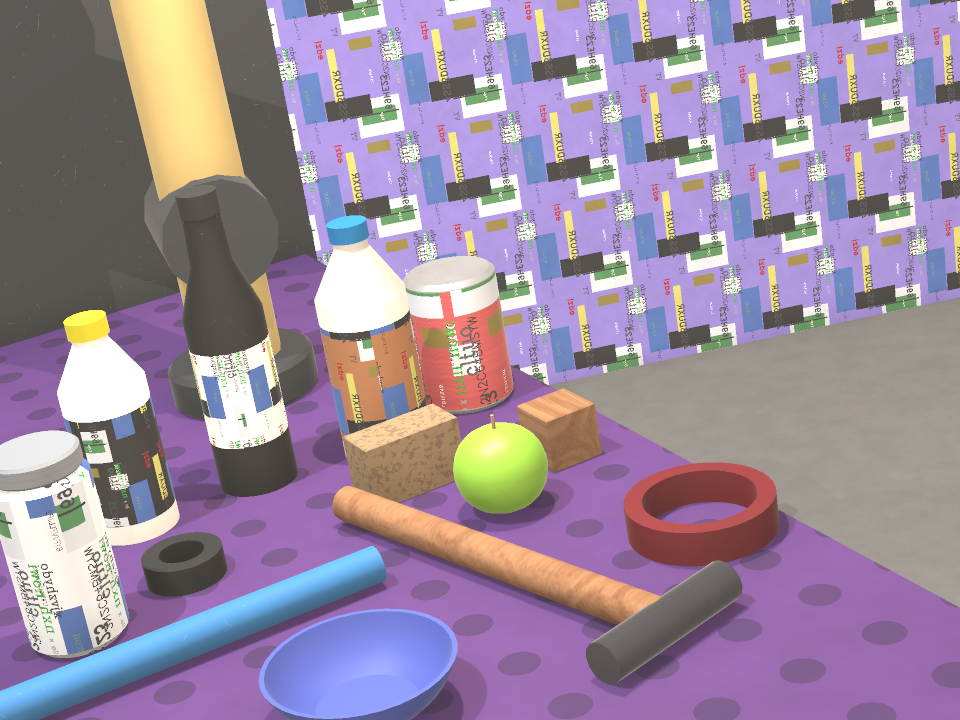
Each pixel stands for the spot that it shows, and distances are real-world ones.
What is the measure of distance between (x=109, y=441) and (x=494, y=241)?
2534 millimetres

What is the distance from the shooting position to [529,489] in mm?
1210

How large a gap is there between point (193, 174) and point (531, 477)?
1.339ft

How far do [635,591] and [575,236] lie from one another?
2.752 m

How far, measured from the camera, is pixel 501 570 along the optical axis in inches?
44.39

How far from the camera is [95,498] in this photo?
112.6cm

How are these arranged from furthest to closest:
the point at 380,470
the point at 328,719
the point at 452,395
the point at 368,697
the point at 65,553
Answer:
1. the point at 452,395
2. the point at 380,470
3. the point at 65,553
4. the point at 368,697
5. the point at 328,719

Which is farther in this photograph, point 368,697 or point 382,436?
point 382,436

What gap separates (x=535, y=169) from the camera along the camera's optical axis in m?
3.711

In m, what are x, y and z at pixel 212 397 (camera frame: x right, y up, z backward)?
(-0.197, -0.028, -1.301)

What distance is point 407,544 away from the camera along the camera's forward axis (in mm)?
1203

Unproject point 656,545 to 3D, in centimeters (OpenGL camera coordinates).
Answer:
(11.3, -11.9, -113.2)

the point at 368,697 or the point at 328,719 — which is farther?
the point at 368,697

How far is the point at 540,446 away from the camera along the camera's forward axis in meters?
1.224

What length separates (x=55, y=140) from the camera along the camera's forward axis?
5.614 feet

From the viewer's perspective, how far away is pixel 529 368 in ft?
12.675

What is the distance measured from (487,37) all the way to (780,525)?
2.563m
